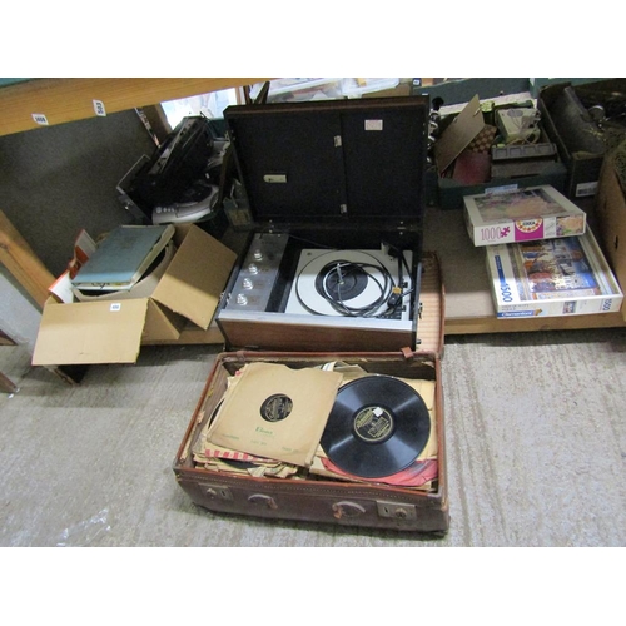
> Give the depth of the cardboard box @ column 143, row 313 relative to the camera. Give it in feet.
Depth: 5.4 feet.
> Tell me which of the cream record sleeve @ column 276, row 412 and the point at column 15, row 282 is more distant from the lens.
Looks like the point at column 15, row 282.
> What depth does the camera see the gramophone record @ column 376, row 427 at? Give it in feet.
Roughly 4.8 feet.
> Tell me the distance from the viewpoint to the open lid of record player @ column 332, row 162. Give it in feet.
5.3 feet or so.
> Can you measure the cream record sleeve @ column 276, row 412 to the open lid of record player @ column 332, row 162? Give it in feet.
Looks like 2.0 feet.
> Distance of the point at column 291, row 209 from the lens? Give it in feet.
Approximately 5.7 feet.
> If you stretched a string from the gramophone record @ column 376, row 427 straight to the cardboard box @ column 143, row 313, how long would it be? Give it in feet.
Estimated: 2.1 feet.
